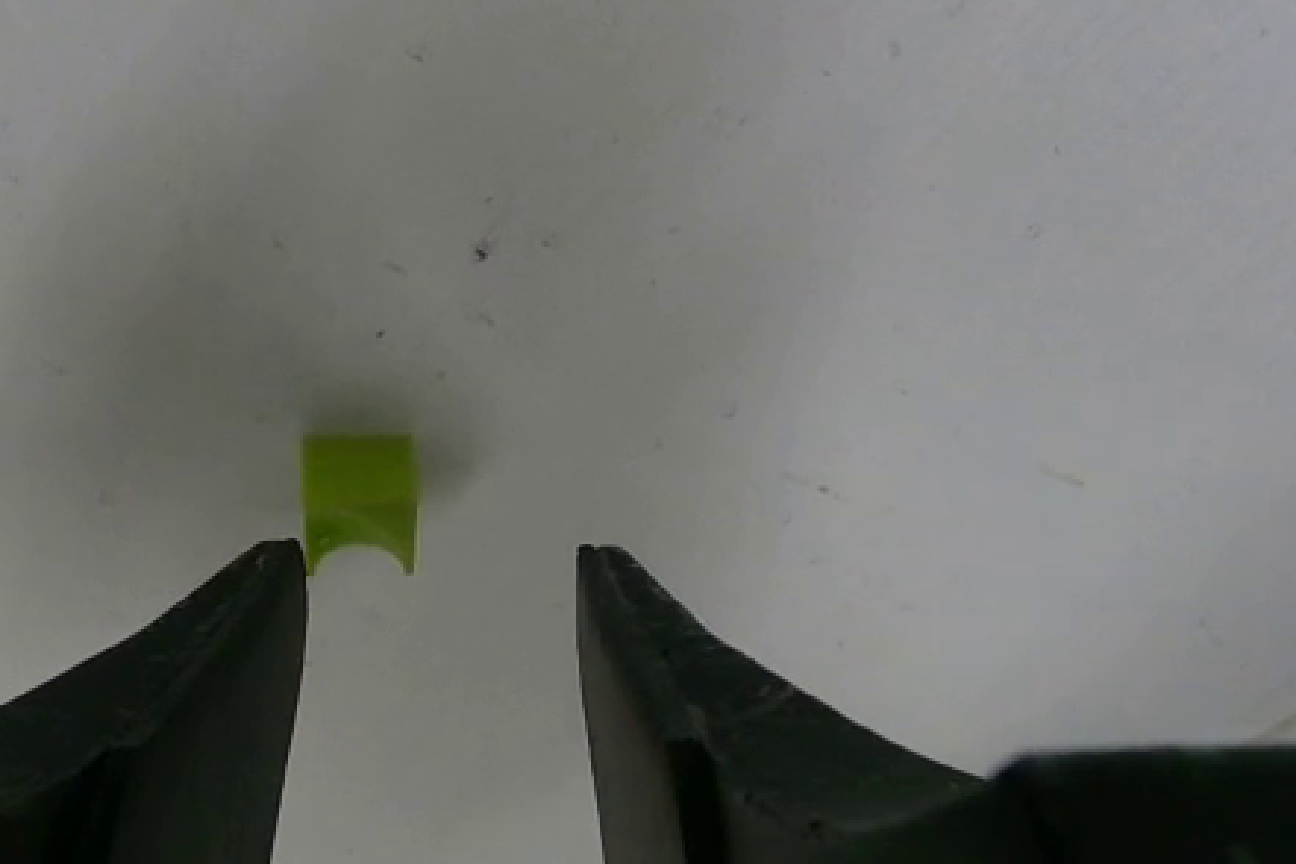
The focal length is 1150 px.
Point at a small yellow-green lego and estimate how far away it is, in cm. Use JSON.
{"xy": [360, 504], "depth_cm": 16.1}
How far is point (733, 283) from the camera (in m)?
0.15
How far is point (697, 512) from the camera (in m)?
0.18
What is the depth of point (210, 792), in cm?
10.2
